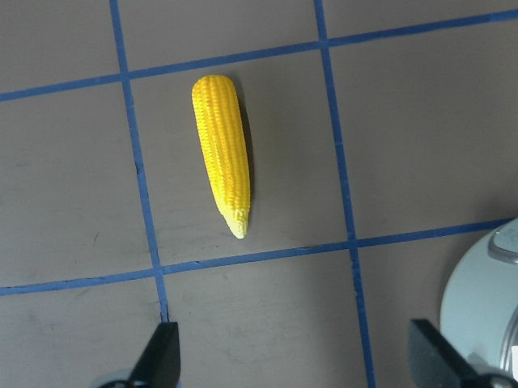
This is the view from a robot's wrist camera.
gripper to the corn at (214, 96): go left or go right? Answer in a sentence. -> For the corn at (214, 96), it's left.
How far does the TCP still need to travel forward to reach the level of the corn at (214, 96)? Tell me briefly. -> Looks like 24.9 cm.
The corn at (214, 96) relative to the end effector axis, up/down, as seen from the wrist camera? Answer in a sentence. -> The corn at (214, 96) is 13.6 cm up.
